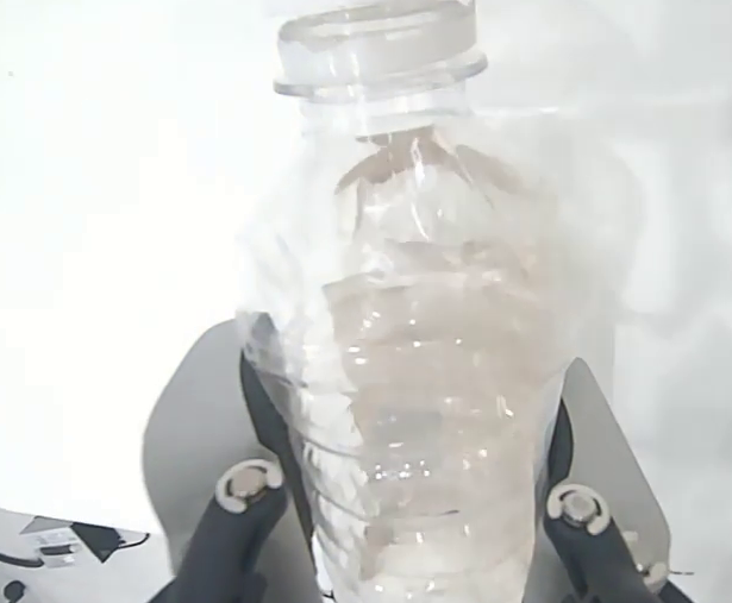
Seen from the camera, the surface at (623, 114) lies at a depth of 0.13 m.
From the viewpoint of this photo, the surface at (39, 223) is 0.21 m away.
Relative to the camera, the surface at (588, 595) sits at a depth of 0.07 m.
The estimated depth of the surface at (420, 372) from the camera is 0.10 m.
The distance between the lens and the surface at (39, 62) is 0.18 m.
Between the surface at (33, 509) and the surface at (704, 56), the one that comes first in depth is the surface at (704, 56).
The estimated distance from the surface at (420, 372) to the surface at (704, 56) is 0.09 m.
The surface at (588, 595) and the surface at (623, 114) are 0.10 m apart.
